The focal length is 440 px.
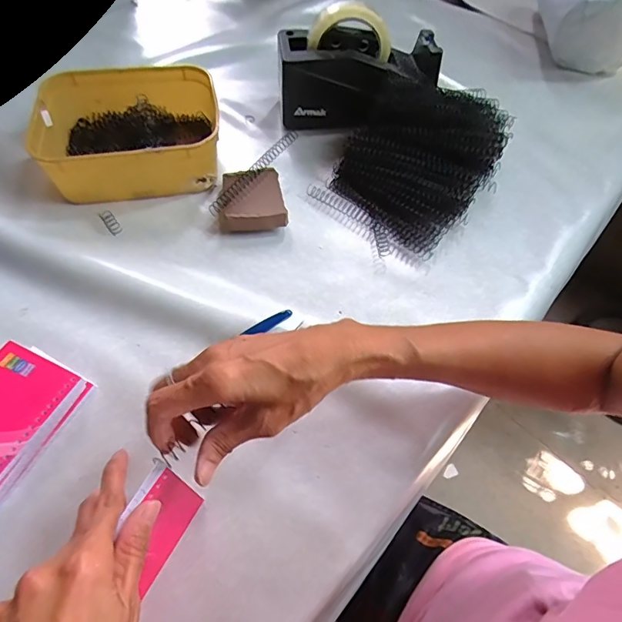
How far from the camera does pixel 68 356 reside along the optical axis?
40.5 centimetres

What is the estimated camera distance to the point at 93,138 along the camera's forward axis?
1.826ft

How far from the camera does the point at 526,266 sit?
0.480m

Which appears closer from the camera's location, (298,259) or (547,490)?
(298,259)

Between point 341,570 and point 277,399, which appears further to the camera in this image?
point 341,570

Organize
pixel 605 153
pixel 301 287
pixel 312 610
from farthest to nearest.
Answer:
pixel 605 153 → pixel 301 287 → pixel 312 610

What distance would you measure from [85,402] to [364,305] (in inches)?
10.52

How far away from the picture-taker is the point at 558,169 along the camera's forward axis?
1.858ft

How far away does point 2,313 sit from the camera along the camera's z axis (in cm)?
42.8

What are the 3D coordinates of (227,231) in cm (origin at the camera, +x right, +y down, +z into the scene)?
(-9.2, -8.8, 48.9)

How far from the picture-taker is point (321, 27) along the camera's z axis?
0.531 metres

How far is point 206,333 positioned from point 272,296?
0.246 feet

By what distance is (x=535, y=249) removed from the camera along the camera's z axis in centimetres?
49.0

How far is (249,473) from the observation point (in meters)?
0.349

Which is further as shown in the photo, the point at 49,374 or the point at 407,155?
the point at 407,155

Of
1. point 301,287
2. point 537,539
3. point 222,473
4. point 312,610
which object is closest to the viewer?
point 312,610

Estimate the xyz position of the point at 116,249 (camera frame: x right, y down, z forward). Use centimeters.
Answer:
(-20.6, -6.6, 47.1)

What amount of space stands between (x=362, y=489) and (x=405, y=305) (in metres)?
0.181

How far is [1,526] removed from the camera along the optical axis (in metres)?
0.322

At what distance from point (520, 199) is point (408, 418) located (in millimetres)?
322

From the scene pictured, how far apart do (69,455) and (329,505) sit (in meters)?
0.212

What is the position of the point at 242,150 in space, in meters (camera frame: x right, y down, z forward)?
(-0.096, -0.224, 0.619)

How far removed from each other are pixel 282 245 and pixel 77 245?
21.6 centimetres
